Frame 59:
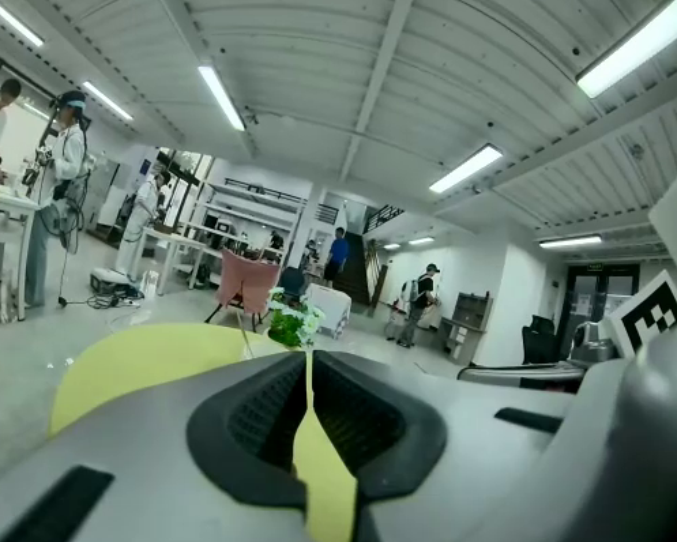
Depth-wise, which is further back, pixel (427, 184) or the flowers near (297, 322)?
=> pixel (427, 184)
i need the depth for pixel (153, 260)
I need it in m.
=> 3.42 m
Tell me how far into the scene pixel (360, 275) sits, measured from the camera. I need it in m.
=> 4.77 m
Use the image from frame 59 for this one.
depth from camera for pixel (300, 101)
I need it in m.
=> 2.21 m
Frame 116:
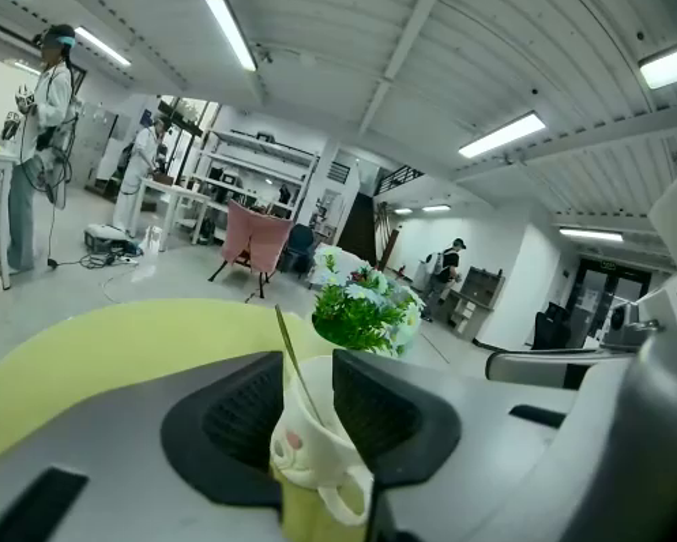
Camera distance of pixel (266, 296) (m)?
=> 2.21 m
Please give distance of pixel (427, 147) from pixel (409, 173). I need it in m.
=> 1.25 m
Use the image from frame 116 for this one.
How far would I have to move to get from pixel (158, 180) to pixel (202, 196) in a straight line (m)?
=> 0.67 m
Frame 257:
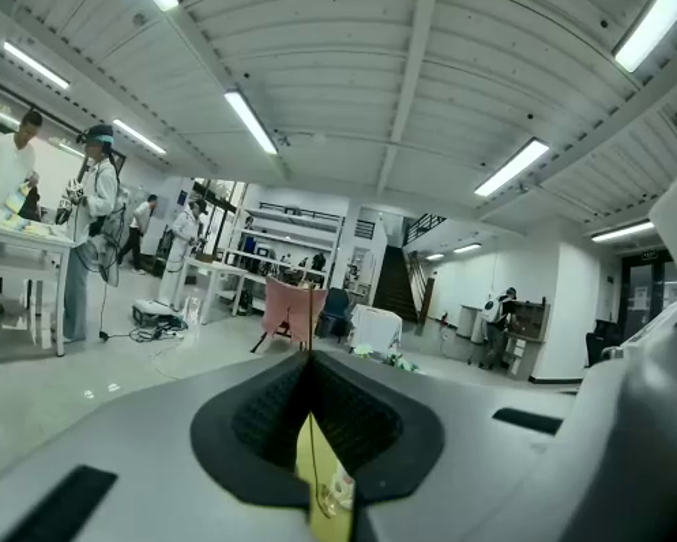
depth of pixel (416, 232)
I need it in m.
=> 4.99 m
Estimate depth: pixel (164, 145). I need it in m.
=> 2.90 m
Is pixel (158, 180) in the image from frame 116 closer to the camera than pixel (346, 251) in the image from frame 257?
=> yes
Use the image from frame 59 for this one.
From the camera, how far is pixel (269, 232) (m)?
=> 3.85 m
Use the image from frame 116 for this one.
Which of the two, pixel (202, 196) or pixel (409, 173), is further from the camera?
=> pixel (409, 173)
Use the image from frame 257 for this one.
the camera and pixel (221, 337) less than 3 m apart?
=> yes
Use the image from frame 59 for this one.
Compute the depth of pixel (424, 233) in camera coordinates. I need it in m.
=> 5.35 m
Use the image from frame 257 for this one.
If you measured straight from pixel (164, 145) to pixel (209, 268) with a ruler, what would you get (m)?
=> 3.24 m
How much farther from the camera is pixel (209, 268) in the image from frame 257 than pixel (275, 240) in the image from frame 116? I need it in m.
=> 0.45 m
